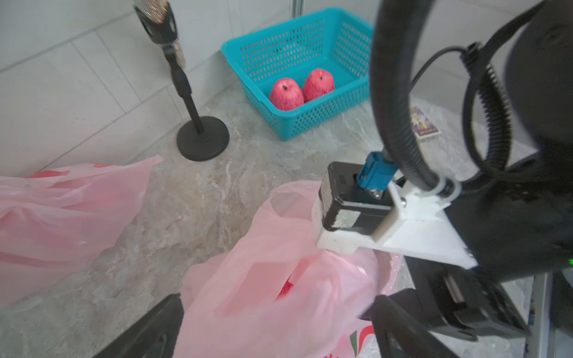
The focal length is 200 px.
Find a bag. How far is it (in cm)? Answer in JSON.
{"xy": [68, 209], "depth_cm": 24.1}
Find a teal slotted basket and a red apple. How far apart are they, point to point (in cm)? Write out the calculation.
Teal slotted basket: pixel (325, 40), depth ≈ 55.4 cm
Red apple: pixel (287, 98), depth ≈ 41.2 cm
Gap in the image plane ≈ 23.8 cm
Depth gap = 55.4 − 41.2 = 14.2 cm
Straight-line distance = √(gap in the image plane² + depth gap²) = √(23.8² + 14.2²) = 27.7 cm
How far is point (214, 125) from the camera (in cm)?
44.0
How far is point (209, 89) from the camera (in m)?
0.501
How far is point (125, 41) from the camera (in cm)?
33.4
